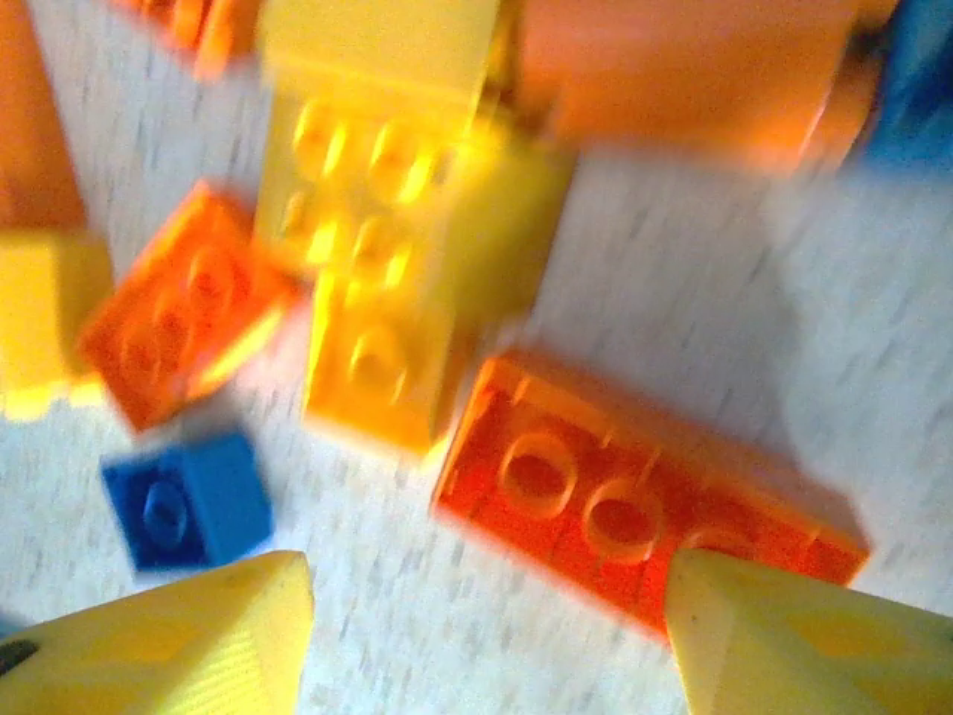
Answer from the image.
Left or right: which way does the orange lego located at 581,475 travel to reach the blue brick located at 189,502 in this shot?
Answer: Left
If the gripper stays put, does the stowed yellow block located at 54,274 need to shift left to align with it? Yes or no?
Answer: No
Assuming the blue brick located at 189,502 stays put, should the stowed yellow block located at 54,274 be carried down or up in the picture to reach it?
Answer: Down
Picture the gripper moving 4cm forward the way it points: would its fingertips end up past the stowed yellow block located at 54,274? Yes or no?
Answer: No
